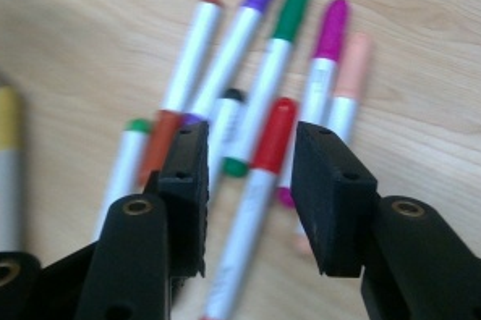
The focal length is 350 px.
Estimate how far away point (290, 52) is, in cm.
23.1
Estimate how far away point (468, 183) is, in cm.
19.2
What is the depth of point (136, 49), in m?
0.25
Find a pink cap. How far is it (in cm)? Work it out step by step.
Location: (349, 88)
Endpoints: (341, 63), (366, 69)
Apparent size = √((366 - 341)² + (69 - 63)²) = 26 px
Physical size ≈ 1.5 cm
Depth = focal length × physical size / apparent size = 350 × 1.5 / 26 = 20.2 cm
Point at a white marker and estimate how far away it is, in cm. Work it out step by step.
Location: (135, 136)
Endpoints: (111, 177), (136, 184)
Apparent size = √((136 - 111)² + (184 - 177)²) = 26 px
Physical size ≈ 1.5 cm
Depth = focal length × physical size / apparent size = 350 × 1.5 / 26 = 20.2 cm
